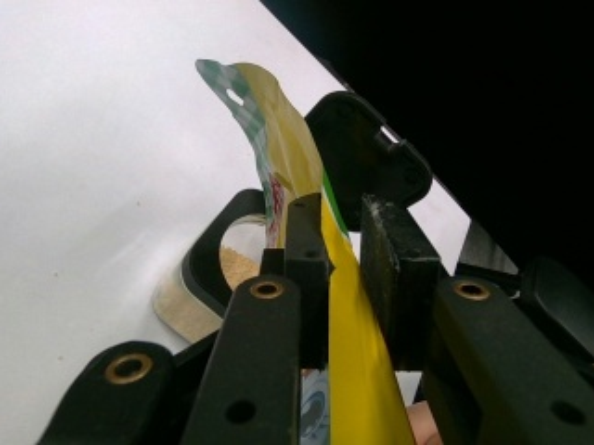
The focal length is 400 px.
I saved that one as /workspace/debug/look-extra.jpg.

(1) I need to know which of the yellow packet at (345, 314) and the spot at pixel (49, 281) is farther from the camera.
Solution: spot at pixel (49, 281)
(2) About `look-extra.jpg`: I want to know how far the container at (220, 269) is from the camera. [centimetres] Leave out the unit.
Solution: 20.7
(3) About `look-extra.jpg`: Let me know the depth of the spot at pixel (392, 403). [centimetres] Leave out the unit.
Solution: 6.9
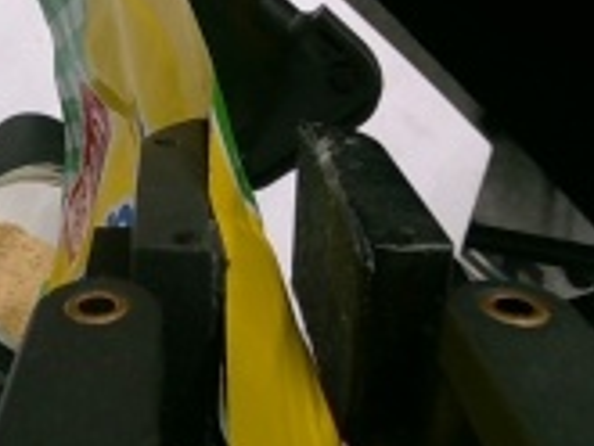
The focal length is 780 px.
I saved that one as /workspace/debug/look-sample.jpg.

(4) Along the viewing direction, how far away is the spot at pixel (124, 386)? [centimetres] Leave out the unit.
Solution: 6.3
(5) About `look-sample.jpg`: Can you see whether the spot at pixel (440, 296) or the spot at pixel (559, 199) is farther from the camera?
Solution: spot at pixel (559, 199)
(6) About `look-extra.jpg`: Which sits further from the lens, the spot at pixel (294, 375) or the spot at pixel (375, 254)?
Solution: spot at pixel (375, 254)
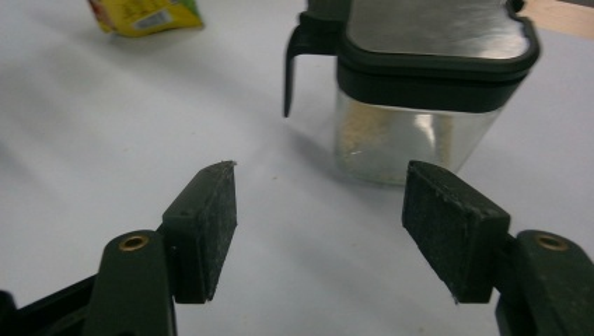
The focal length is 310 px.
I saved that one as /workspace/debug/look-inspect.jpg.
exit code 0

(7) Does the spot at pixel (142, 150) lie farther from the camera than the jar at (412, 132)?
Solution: yes
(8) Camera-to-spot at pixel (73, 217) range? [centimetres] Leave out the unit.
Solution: 18.7
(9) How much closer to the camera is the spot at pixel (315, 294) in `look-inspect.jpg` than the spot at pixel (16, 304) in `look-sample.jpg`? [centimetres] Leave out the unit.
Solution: 11.1
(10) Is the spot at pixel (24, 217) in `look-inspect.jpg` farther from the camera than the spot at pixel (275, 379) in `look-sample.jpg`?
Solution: yes
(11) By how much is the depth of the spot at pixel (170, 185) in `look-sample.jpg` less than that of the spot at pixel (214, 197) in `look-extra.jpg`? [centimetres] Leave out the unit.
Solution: 22.6
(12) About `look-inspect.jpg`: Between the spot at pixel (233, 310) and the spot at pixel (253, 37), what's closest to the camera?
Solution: spot at pixel (233, 310)
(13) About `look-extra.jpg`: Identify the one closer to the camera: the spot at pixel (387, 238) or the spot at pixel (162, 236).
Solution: spot at pixel (387, 238)
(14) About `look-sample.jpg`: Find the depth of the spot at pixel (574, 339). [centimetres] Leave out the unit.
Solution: 7.5
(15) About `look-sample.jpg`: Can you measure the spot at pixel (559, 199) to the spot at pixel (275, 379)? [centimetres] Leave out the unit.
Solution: 164.7
